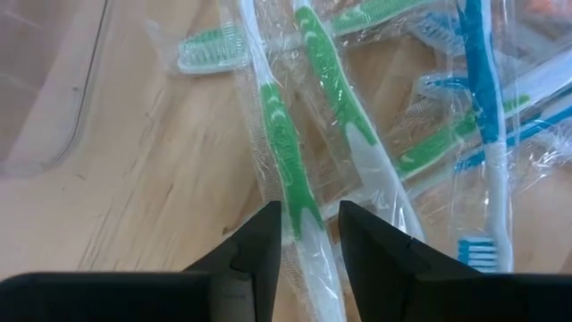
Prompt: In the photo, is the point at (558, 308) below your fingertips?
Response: Yes

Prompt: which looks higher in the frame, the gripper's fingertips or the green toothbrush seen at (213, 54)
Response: The green toothbrush seen at (213, 54)

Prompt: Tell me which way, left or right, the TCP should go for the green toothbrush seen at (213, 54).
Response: Left

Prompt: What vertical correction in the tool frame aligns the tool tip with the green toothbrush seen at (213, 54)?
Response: 2.3 inches up

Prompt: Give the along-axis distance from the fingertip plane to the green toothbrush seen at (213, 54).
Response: Approximately 1.3 inches

